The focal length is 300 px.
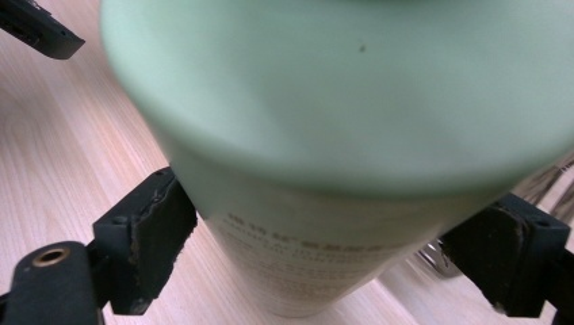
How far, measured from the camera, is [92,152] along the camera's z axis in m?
0.241

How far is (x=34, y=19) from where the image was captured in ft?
0.537

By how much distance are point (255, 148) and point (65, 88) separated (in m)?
0.324

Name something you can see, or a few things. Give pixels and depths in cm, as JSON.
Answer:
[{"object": "green wall", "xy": [339, 136], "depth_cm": 3.6}]

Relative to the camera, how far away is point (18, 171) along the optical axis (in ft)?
0.753

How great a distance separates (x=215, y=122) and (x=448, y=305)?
21.1cm

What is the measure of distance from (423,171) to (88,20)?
41.6 centimetres

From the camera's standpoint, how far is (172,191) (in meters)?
0.078

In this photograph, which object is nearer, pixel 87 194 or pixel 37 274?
pixel 37 274

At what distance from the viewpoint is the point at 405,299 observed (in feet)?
0.616

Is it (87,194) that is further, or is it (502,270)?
(87,194)

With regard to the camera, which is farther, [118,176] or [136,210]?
[118,176]

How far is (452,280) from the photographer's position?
7.66 inches

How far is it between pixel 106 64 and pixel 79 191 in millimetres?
145

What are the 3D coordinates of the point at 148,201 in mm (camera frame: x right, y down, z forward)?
(-34, 10, 72)

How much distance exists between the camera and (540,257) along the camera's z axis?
6.3 centimetres

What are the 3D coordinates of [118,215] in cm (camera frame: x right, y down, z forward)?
(-3.8, 1.2, 6.6)

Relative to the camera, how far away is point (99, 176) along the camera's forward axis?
229 mm
